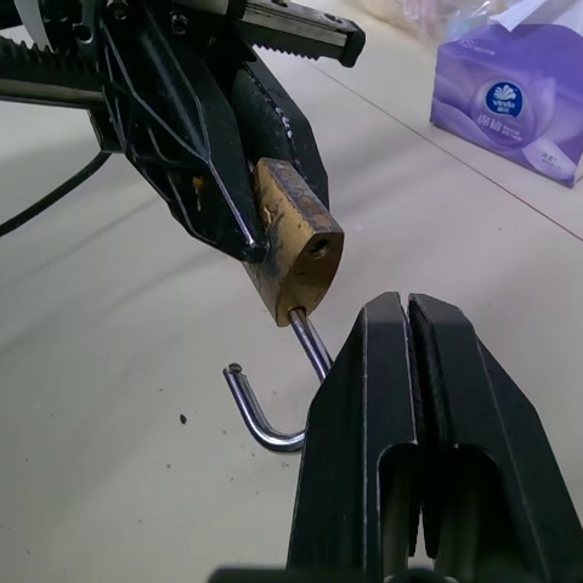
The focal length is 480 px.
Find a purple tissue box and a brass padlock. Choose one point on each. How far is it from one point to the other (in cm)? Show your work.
Purple tissue box: at (548, 91), depth ~ 28.2 cm
Brass padlock: at (296, 253), depth ~ 8.8 cm
Gap in the image plane ~ 16.6 cm
Depth gap = 28.2 - 8.8 = 19.4 cm
Distance = sqrt(gap in the image plane**2 + depth gap**2) = sqrt(16.6**2 + 19.4**2) = 25.5 cm
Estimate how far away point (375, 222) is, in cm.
28.9
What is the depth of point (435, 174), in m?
0.319
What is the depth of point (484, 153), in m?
0.329
